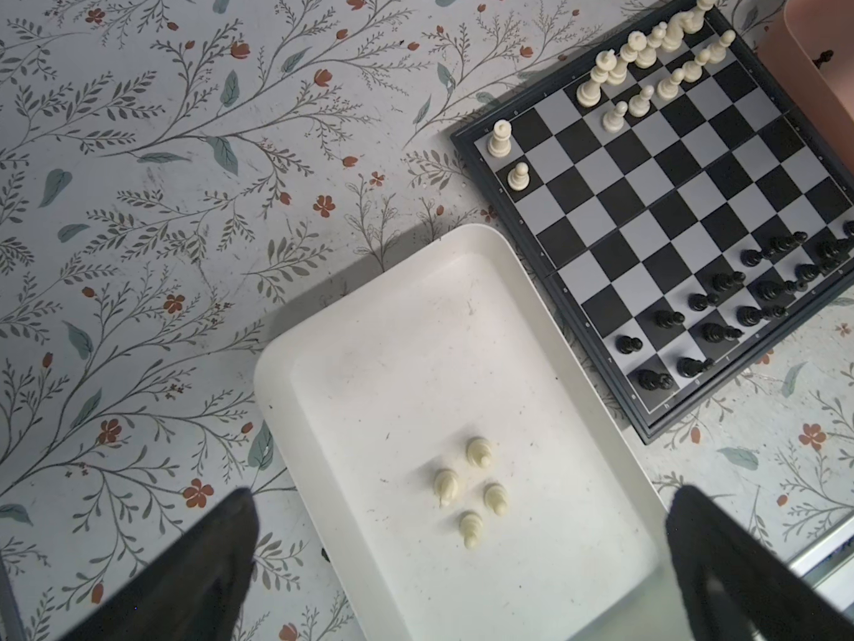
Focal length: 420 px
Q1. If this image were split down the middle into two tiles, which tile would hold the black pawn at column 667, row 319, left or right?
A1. right

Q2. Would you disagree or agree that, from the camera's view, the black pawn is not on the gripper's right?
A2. disagree

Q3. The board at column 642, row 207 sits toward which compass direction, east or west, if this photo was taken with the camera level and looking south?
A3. west

